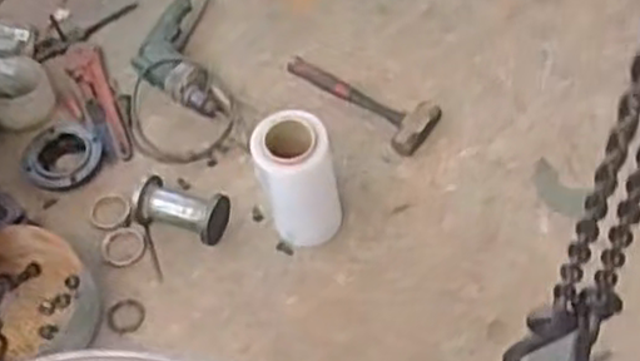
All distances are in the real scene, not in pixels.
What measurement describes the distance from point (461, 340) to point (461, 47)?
638 millimetres

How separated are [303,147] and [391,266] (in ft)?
0.963

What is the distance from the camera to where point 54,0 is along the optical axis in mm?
1985

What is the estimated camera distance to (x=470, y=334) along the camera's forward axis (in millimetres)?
1419

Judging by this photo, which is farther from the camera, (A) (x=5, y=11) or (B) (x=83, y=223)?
(A) (x=5, y=11)

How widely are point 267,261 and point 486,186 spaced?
0.415 metres

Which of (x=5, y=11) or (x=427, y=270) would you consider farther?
(x=5, y=11)

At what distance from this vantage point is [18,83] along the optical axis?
65.21 inches

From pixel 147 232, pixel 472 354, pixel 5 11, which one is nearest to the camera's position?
pixel 472 354

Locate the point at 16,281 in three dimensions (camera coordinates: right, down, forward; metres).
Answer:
(-0.527, 0.176, 1.548)

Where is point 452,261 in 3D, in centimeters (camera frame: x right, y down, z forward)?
(23.0, 14.0, 150.9)

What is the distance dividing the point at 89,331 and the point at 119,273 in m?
0.131

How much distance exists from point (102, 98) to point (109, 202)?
246 mm

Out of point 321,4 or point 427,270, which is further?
point 321,4

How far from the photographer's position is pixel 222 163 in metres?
1.641

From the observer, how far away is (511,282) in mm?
1459

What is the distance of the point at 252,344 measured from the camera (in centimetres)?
143.6

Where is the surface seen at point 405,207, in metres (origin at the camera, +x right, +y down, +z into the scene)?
(0.153, 0.048, 1.572)

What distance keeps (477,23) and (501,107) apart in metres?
0.229

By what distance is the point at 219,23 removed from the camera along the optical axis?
1.844m

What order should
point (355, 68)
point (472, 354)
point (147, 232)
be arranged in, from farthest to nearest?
1. point (355, 68)
2. point (147, 232)
3. point (472, 354)

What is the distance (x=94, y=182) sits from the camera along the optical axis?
164.0 cm

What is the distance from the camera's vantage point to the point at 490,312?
1.437 meters
